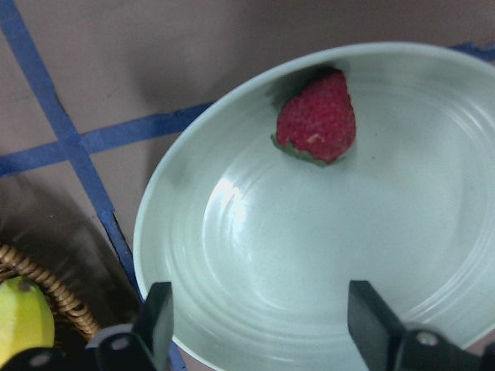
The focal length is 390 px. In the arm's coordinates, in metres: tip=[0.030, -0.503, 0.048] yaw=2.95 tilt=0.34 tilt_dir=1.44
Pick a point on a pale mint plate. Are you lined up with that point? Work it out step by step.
Pale mint plate: pixel (260, 234)
Going straight down, the gripper lands at: (254, 229)
Gap right in the image ~ 0.003 m
Gap up in the image ~ -0.004 m
Image right, in the arm's axes = (cos(yaw), sin(yaw)) = (cos(2.95), sin(2.95)) = (-0.982, 0.190)
Image up, in the arm's axes = (-sin(yaw), cos(yaw)) = (-0.190, -0.982)
Move = gap right * image right + gap up * image up = 0.003 * (-0.982, 0.190) + (-0.004) * (-0.190, -0.982) = (-0.002, 0.004) m
Target = tip + move = (0.030, -0.503) + (-0.002, 0.004) = (0.028, -0.499) m
Length of the move = sqrt((-0.002)**2 + 0.004**2) = 0.004 m
Lined up (within 0.02 m)? 0.004 < 0.02, so yes
